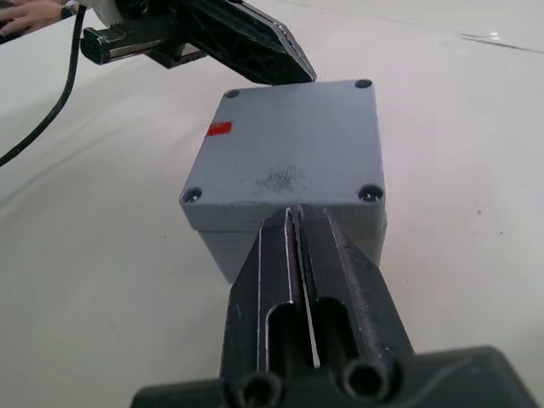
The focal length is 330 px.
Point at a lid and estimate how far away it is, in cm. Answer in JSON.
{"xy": [289, 145], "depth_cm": 12.0}
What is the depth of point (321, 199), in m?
0.101
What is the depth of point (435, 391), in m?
0.041
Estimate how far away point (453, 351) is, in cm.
4.6
